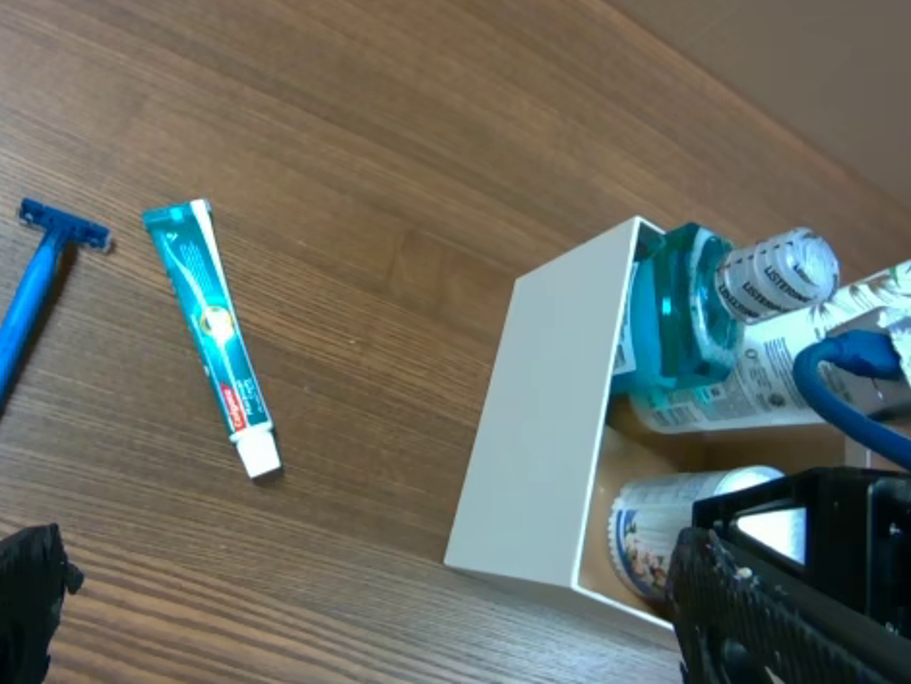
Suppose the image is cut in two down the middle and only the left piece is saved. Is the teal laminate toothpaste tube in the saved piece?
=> yes
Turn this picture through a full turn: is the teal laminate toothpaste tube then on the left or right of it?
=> left
